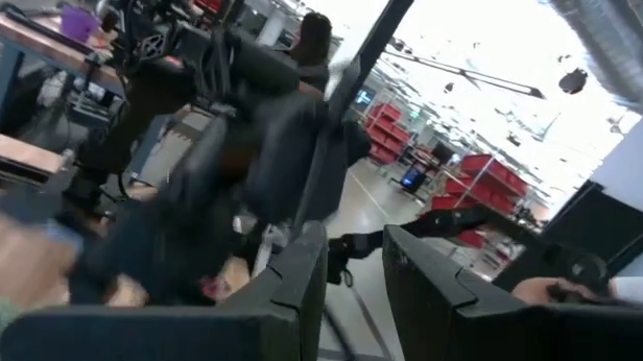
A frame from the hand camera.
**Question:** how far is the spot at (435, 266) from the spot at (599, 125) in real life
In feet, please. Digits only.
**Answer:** 16.1

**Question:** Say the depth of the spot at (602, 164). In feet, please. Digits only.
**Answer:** 9.4

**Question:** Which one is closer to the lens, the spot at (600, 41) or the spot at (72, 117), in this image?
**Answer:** spot at (72, 117)

